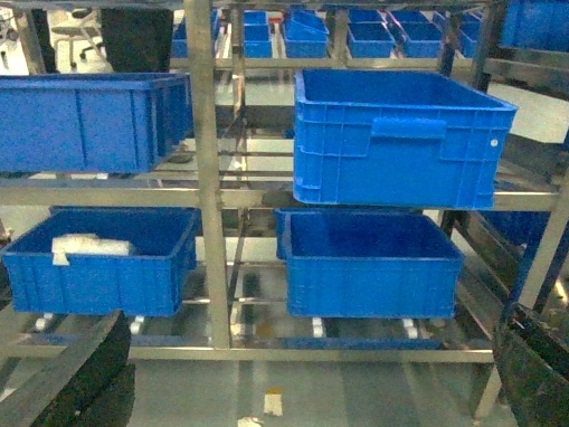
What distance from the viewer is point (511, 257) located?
1290 mm

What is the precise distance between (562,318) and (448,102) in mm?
554

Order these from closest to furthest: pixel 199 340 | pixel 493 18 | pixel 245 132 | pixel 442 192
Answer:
pixel 442 192, pixel 199 340, pixel 493 18, pixel 245 132

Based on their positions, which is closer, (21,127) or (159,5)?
(21,127)

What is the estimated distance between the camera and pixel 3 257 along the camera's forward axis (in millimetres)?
1048

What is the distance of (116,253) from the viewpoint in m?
1.07

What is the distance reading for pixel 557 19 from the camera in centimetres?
117.0

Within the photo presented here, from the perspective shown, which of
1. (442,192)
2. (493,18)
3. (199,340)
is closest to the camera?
(442,192)

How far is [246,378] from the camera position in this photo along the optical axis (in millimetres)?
1287

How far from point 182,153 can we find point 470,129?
0.61m

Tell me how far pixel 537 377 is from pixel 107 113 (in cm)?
85.1

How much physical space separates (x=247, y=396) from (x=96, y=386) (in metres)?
1.25

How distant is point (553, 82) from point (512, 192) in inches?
14.73

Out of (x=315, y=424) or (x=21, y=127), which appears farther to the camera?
(x=315, y=424)

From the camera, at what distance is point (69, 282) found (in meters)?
1.07

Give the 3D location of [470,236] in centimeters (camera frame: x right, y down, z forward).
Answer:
(64.2, 8.0, 157.8)

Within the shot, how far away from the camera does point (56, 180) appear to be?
0.84 meters

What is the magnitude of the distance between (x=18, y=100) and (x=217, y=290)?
51.7 cm

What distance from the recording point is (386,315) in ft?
3.67

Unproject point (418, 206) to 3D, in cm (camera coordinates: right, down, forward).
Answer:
(21.3, -1.2, 72.3)

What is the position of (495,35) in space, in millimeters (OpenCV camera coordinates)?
(614, -521, 1320)

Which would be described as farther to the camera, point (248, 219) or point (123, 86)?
point (248, 219)

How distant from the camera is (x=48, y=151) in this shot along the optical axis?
0.84 meters
